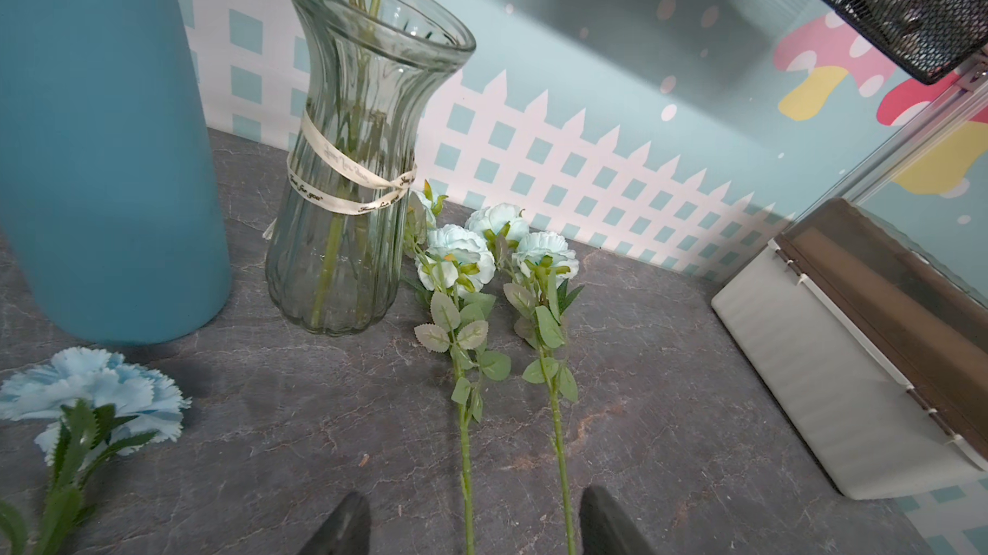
[request] Lateral offset direction of the blue carnation near (x=84, y=384) relative to the TCP: left or right?
(A) right (B) left
[reply] (B) left
[request] After a 1 in push forward along its pointing axis, is the end effector still shy of the blue carnation near (x=84, y=384)?
(A) Yes (B) No
[reply] (A) Yes
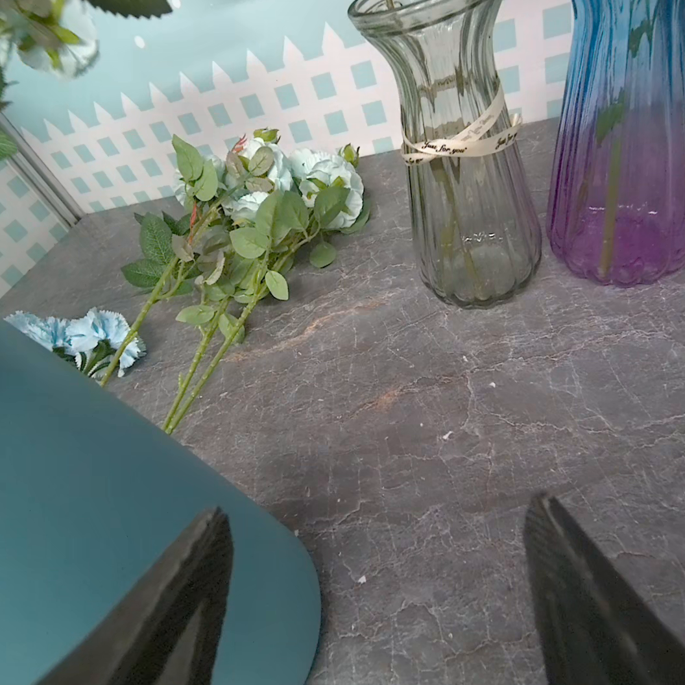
[request] Lateral offset direction of the blue-purple vase near (x=628, y=119) relative to the TCP: left or right?
(A) left (B) right
[reply] (B) right
[request] After a 4 in push forward along its pointing axis, is the end effector still shy of the blue-purple vase near (x=628, y=119)?
(A) Yes (B) No
[reply] (A) Yes
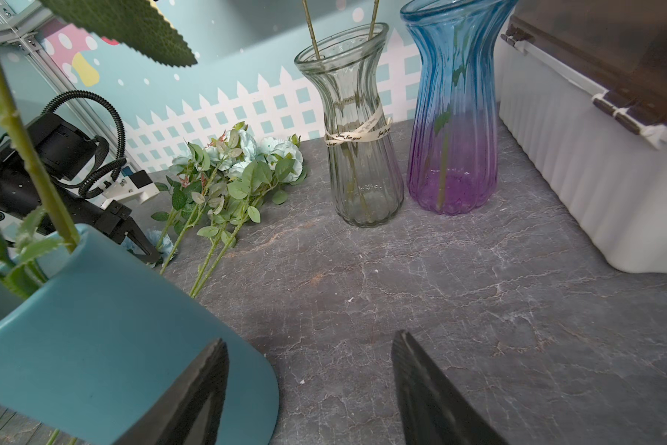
[request] Lateral offset direction of the teal vase near (x=110, y=327) relative to the TCP: left or right?
(A) left (B) right
[reply] (A) left
[request] After a 0.4 in push forward along its pointing axis, is the end effector still shy of the teal vase near (x=110, y=327)?
(A) No (B) Yes
[reply] (B) Yes
